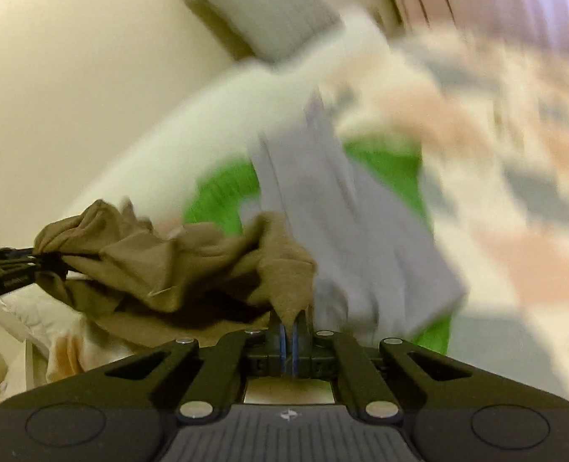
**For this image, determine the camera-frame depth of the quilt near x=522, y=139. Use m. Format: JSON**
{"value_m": 0.361}

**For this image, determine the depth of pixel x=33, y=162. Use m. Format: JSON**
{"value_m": 0.517}

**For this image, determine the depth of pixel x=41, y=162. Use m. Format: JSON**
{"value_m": 0.531}

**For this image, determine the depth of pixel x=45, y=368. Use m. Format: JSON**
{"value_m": 0.534}

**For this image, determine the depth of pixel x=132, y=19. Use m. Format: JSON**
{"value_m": 0.590}

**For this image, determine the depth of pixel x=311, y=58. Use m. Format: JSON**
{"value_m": 0.787}

